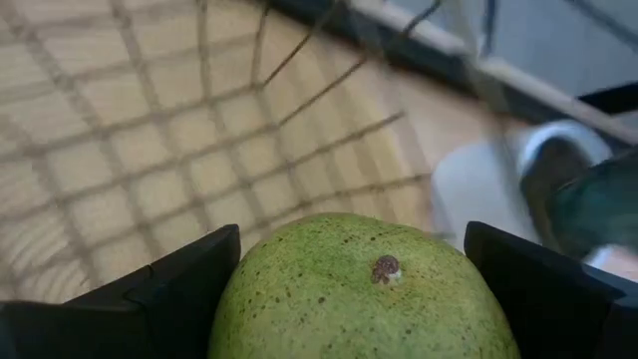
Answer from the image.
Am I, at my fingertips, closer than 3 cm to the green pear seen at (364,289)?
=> No
